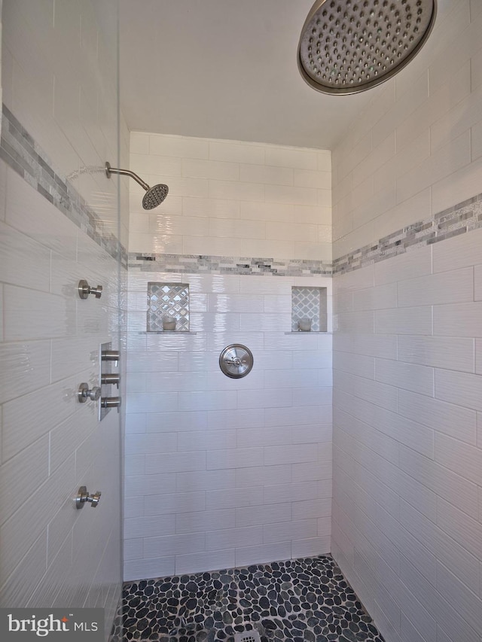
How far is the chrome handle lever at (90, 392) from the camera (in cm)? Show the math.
Edge pixels: (77, 393), (101, 393)
True size ≈ 7.7 cm
Size in pixels = 101 − 77 = 24 px
Focal length ≈ 280 px
Depth = focal length × true size ÷ size in pixels = 280 × 7.7 ÷ 24 = 89.8 cm
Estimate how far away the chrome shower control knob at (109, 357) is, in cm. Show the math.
Edge pixels: (100, 356), (119, 356)
True size ≈ 7.9 cm
Size in pixels = 119 − 100 = 19 px
Depth = focal length × true size ÷ size in pixels = 280 × 7.9 ÷ 19 = 116.4 cm
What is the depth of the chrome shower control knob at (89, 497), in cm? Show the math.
Edge pixels: (75, 497), (100, 497)
True size ≈ 7.9 cm
Size in pixels = 100 − 75 = 25 px
Depth = focal length × true size ÷ size in pixels = 280 × 7.9 ÷ 25 = 88.5 cm
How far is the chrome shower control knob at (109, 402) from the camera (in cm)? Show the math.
Edge pixels: (100, 403), (120, 402)
True size ≈ 8.0 cm
Size in pixels = √((120 − 100)² + (403 − 402)²) = 20 px
Depth = focal length × true size ÷ size in pixels = 280 × 8.0 ÷ 20 = 112.0 cm
